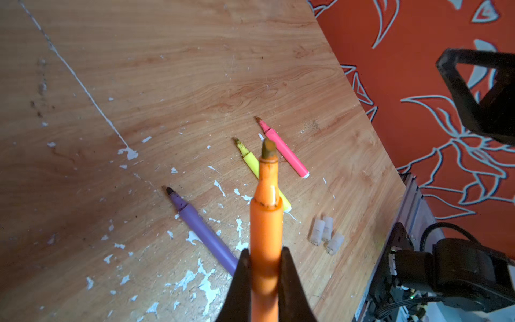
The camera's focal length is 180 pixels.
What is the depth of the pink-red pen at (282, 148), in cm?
28.3
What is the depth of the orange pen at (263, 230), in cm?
7.3
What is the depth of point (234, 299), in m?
0.061
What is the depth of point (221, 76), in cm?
28.0
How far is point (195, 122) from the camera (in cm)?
23.5
